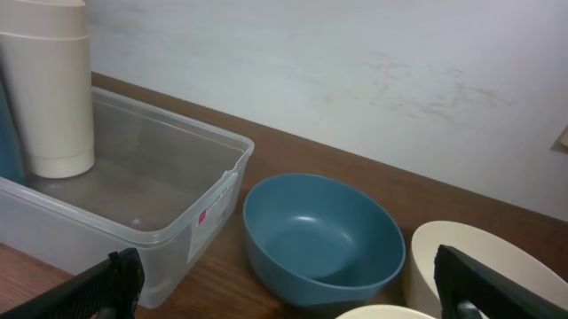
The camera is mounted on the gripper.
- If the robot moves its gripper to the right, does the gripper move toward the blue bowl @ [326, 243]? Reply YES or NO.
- YES
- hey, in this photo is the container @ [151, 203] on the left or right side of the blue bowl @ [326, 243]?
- Left
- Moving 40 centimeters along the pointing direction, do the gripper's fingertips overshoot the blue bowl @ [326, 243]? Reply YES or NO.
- YES
